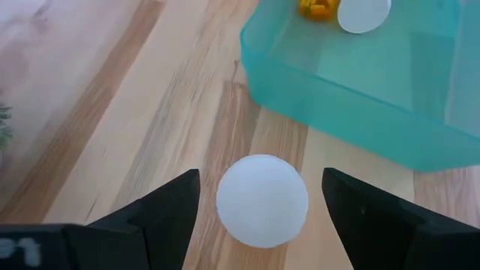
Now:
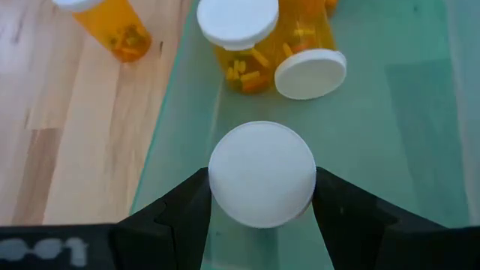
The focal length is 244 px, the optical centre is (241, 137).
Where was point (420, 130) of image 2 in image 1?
[420, 78]
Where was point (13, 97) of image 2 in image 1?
out of view
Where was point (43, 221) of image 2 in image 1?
[140, 58]
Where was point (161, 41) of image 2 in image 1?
out of view
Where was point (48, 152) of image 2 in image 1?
[152, 20]
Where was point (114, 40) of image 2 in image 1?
out of view
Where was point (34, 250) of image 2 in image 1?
on the gripper
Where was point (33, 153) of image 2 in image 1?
[141, 17]
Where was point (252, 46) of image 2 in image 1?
out of view
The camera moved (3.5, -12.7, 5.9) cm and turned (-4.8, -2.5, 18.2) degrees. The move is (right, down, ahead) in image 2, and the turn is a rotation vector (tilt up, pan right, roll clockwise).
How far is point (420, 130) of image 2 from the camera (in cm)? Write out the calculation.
Same point in image 1: (420, 78)
Lens distortion: small
Without the rotation = (420, 78) rotated by (4.8, 2.5, -18.2) degrees = (410, -5)
Disparity in y = -5 - 130 = -135 px
Pixels from centre = -5 - 137 = -142 px
Depth = (focal length · move down - pixels from centre · move ahead) / disparity = (244 · (-12.7) - (-142) · 5.9) / (-135) = (-3098.8 - (-837.8)) / (-135) = -2261 / (-135) = 16.7 cm
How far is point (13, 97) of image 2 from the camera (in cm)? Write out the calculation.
Same point in image 1: out of view, so can't triangulate
Estimated depth ≈ 22.5 cm
